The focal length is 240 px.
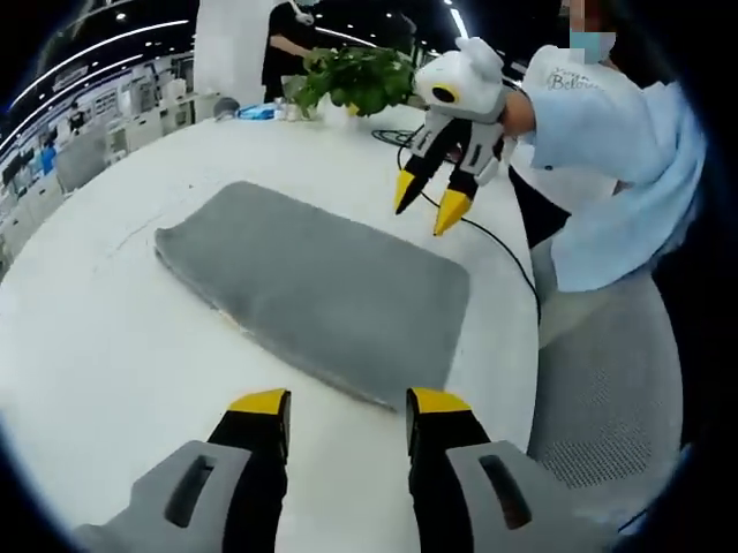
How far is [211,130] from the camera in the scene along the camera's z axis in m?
0.582

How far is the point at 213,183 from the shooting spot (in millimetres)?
352

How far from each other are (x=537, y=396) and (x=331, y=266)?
0.287 m

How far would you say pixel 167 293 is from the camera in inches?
8.03

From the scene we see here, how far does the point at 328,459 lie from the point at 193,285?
19.9 cm

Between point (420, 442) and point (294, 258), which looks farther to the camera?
point (294, 258)

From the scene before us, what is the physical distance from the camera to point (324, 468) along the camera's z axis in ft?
0.449

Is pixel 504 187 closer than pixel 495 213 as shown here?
No

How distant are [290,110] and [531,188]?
0.777m

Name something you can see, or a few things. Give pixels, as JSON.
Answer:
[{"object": "light blue shirt", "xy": [611, 138]}, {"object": "white table", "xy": [92, 346]}]

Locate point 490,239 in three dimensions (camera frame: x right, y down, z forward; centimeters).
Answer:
(21.3, -6.9, 35.8)

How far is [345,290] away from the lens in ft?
0.765

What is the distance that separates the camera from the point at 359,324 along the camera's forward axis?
213mm

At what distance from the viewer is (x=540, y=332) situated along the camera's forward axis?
0.265 meters

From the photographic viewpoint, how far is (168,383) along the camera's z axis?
0.149 metres

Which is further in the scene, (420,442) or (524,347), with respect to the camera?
(524,347)

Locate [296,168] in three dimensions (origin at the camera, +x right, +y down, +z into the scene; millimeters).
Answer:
(-120, -209, 411)

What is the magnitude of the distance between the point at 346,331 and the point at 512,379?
0.178 m
